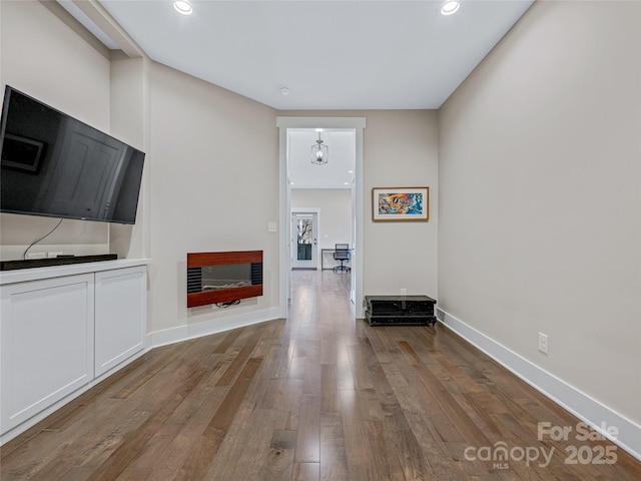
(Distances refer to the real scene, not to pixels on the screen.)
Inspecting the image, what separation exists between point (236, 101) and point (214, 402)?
318 cm

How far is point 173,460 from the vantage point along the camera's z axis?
55.0 inches

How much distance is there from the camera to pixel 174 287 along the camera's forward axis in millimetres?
3076

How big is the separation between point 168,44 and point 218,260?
6.88 ft

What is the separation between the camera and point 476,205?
296cm

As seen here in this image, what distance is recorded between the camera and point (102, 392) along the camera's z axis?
2035 millimetres

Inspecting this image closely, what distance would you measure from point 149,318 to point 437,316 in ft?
11.1

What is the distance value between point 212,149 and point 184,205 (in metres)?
0.73

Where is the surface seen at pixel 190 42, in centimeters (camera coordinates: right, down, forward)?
(-115, -175, 262)

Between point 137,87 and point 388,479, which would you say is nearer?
point 388,479

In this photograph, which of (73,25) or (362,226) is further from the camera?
(362,226)

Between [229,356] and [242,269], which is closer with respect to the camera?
[229,356]

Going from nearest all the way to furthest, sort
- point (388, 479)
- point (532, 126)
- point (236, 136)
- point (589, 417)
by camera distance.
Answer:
point (388, 479) → point (589, 417) → point (532, 126) → point (236, 136)

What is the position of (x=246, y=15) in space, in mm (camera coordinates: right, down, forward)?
(-570, -1742, 2291)

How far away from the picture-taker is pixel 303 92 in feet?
11.4

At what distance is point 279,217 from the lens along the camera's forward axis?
153 inches

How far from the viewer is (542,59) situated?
6.75 ft

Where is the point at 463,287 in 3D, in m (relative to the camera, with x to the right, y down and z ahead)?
(1.57, 0.51, 3.25)

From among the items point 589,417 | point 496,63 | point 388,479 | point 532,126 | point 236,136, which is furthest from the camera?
point 236,136

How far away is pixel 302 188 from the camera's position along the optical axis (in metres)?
10.6

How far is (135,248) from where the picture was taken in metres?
2.74

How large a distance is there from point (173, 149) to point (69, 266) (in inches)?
62.2

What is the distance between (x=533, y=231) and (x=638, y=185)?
2.41 ft
